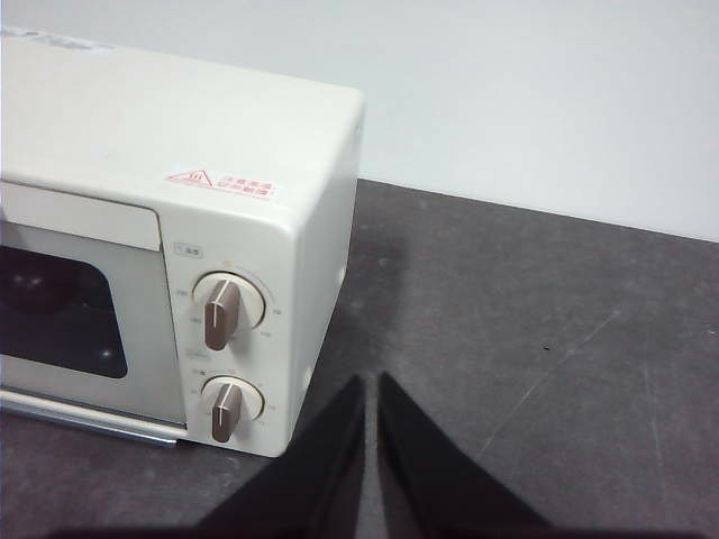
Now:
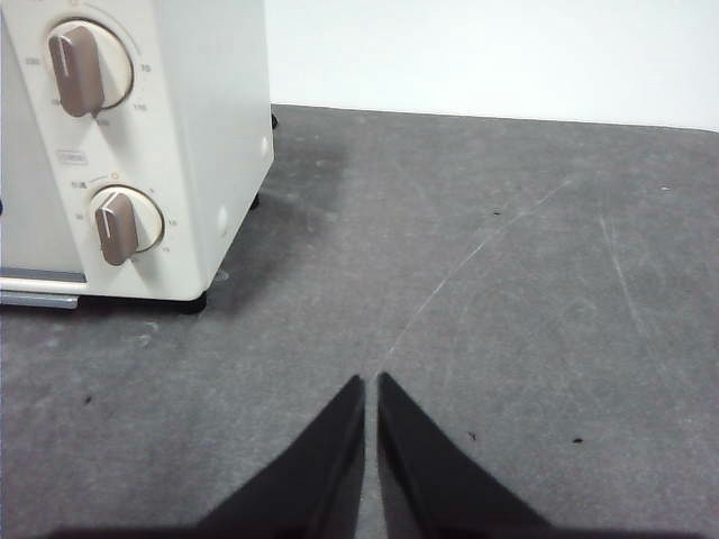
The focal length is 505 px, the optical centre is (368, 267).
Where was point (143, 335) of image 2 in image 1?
[226, 472]
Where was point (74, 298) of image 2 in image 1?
[174, 440]
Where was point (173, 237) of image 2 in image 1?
[270, 416]
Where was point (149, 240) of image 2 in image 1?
[250, 417]
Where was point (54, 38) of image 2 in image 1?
[211, 304]
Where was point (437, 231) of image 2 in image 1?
[489, 367]
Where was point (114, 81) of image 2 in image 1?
[247, 315]
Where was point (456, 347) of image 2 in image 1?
hidden
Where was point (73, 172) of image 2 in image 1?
[196, 363]
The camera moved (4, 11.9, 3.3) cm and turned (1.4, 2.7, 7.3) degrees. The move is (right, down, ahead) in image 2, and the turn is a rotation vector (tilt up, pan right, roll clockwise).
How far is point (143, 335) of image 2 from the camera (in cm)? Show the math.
Match in image 1: (226, 472)
Lens distortion: small
With the camera's turn undone = (226, 472) rotated by (-1.4, -2.7, -7.3) degrees = (227, 508)
Shift in y = 508 − 335 = 173 px
Pixels from centre = 508 − 267 = 241 px
Depth = (focal length × move down − pixels from centre × move ahead) ÷ shift = (505 × 11.9 − 241 × 3.3) ÷ 173 = (6009.5 − 795.3) ÷ 173 = 5214.2 ÷ 173 = 30.1 cm
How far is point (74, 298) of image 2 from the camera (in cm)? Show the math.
Match in image 1: (174, 440)
Lens distortion: small
With the camera's turn undone = (174, 440) rotated by (-1.4, -2.7, -7.3) degrees = (169, 483)
Shift in y = 483 − 298 = 185 px
Pixels from centre = 483 − 267 = 216 px
Depth = (focal length × move down − pixels from centre × move ahead) ÷ shift = (505 × 11.9 − 216 × 3.3) ÷ 185 = (6009.5 − 712.8) ÷ 185 = 5296.7 ÷ 185 = 28.6 cm
